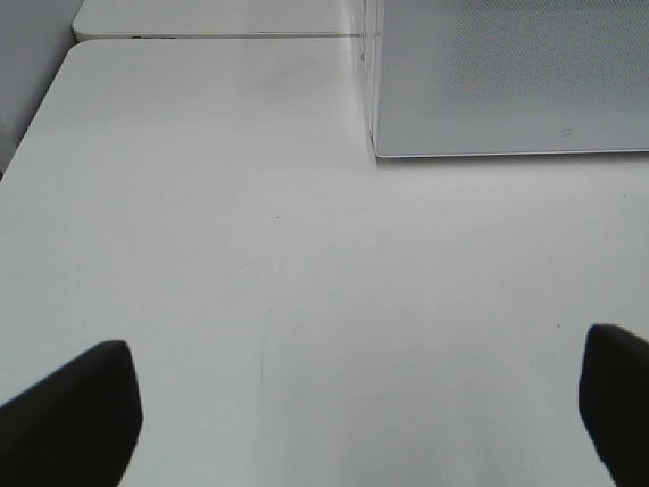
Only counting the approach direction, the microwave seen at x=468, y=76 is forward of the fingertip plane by 39.7 cm.
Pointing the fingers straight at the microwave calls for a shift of 9.7 cm right and 3.9 cm up.
